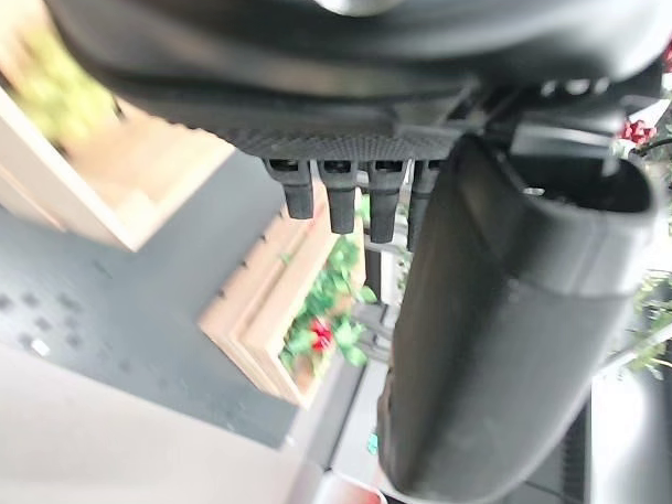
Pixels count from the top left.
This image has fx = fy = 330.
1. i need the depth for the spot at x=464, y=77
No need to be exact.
5 cm
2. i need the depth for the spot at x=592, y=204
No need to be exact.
6 cm
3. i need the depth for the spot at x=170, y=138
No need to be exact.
36 cm
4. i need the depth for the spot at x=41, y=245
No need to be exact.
35 cm
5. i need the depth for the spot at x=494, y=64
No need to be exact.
5 cm
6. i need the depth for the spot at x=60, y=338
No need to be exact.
39 cm
